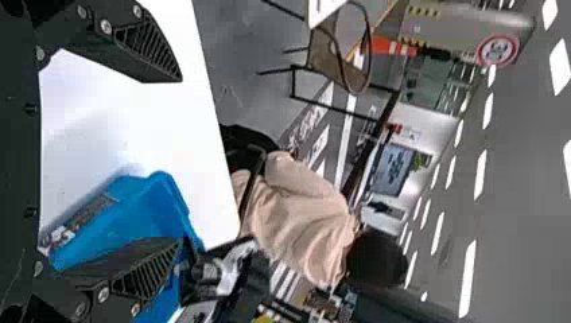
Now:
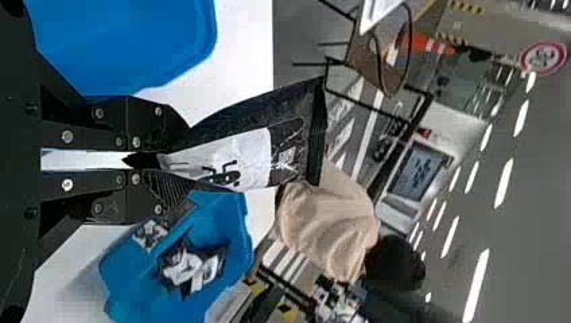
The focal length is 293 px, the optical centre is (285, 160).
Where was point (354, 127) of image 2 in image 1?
[330, 132]
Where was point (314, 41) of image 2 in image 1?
[279, 49]
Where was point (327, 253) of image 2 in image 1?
[303, 257]
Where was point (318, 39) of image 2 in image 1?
[282, 47]
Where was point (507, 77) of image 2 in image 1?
[470, 75]
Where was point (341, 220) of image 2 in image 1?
[314, 220]
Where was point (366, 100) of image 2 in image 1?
[339, 104]
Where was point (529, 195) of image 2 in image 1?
[505, 183]
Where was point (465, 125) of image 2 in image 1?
[438, 124]
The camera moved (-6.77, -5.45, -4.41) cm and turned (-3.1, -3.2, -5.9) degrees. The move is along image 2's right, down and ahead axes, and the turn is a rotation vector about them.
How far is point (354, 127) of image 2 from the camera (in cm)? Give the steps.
Match in image 1: (330, 132)
Lens distortion: small
With the camera's turn undone = (330, 132) rotated by (3.1, 3.2, 5.9) degrees = (351, 121)
Shift in y = 121 − 127 = -6 px, too small to triangulate
Depth ≈ 461.1 cm
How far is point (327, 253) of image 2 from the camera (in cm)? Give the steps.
Match in image 1: (303, 257)
Lens distortion: small
With the camera's turn undone = (303, 257) rotated by (3.1, 3.2, 5.9) degrees = (310, 242)
Shift in x = 310 − 327 = -17 px
Pixels from centre = 310 − 285 = 25 px
Depth = (focal length × move right − pixels from centre × move ahead) / shift = (293 × (-6.77) − 25 × (-4.41)) / (-17) = (-1983.61 − (-110.25)) / (-17) = -1873.36 / (-17) = 110.2 cm
